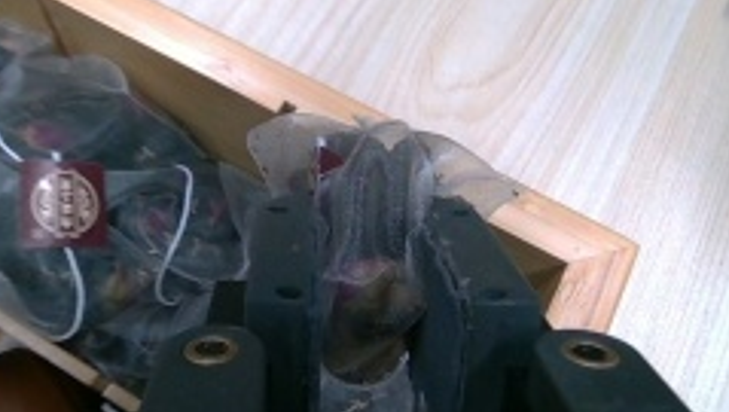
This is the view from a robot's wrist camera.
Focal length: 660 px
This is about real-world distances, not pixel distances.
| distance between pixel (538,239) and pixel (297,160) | 5 centimetres |
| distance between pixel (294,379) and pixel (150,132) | 10 centimetres |
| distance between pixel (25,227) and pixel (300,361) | 10 centimetres |
